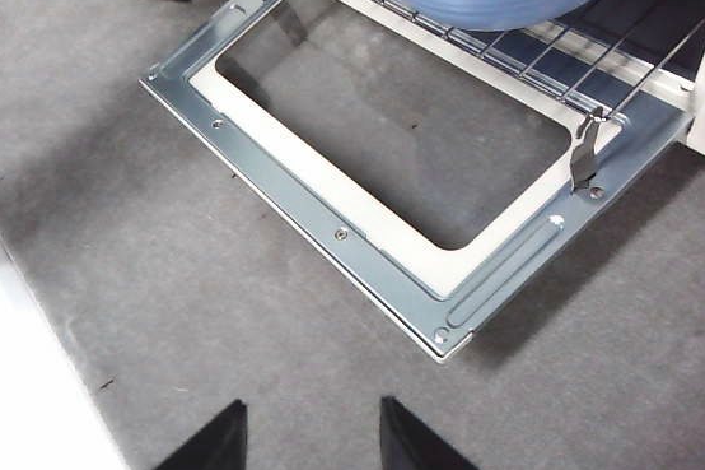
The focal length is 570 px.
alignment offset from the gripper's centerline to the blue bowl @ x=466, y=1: 2.5 inches to the right / 3.7 inches up
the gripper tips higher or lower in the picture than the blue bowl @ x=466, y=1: lower
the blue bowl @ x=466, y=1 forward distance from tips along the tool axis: 6.3 inches
